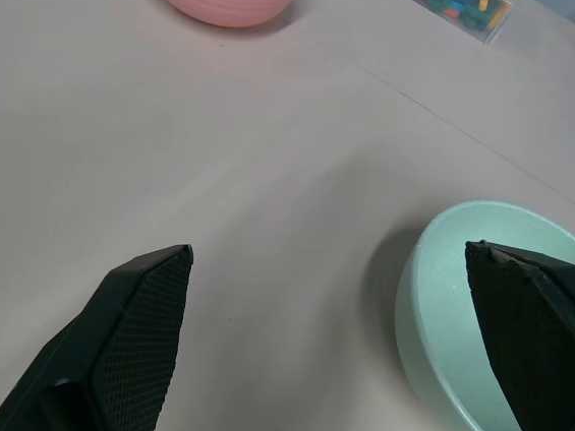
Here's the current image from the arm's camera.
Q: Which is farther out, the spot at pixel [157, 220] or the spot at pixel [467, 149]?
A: the spot at pixel [467, 149]
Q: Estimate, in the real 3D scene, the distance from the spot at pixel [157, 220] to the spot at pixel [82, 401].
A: 6.3 in
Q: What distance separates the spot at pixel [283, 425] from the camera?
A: 6.8 in
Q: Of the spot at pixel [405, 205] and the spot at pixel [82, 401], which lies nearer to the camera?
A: the spot at pixel [82, 401]
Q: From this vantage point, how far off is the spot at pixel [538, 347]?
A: 2.7 in
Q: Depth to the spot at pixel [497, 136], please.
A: 14.0 in
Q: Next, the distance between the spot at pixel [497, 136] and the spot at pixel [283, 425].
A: 12.2 in
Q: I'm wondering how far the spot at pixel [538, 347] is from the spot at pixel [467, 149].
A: 11.6 in
